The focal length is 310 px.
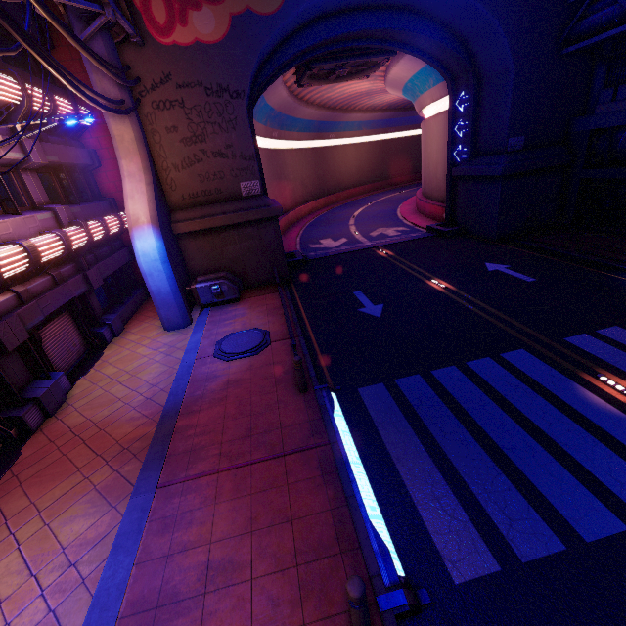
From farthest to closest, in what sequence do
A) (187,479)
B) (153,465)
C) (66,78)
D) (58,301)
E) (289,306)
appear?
(289,306) > (58,301) > (66,78) > (153,465) > (187,479)

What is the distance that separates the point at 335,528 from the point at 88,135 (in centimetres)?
1917

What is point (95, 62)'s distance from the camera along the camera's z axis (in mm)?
9000

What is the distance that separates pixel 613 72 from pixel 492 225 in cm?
842

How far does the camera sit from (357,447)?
6836 mm

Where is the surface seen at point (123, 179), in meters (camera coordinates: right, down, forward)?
(-7.55, -5.33, 12.48)

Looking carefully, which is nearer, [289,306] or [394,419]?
[394,419]

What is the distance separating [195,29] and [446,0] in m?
11.5

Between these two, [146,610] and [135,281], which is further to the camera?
[135,281]

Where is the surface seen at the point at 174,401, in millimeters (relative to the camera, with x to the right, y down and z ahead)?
(-3942, 2521, 8914)

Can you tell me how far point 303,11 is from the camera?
13422mm

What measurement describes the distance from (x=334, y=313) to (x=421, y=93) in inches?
866

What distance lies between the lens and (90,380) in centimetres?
1072

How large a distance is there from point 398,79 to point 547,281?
21.0 m

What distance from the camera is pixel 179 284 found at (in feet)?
43.3

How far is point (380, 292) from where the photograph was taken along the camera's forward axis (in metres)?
14.2

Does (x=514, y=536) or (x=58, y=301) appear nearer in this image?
(x=514, y=536)

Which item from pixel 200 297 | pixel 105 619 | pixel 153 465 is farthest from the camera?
pixel 200 297

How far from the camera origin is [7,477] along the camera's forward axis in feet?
23.9

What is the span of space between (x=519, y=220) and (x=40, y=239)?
73.5 feet

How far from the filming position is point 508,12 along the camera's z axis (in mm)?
14383

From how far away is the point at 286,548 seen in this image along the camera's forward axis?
5051 millimetres

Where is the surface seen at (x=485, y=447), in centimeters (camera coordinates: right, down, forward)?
(351, 274, 637)
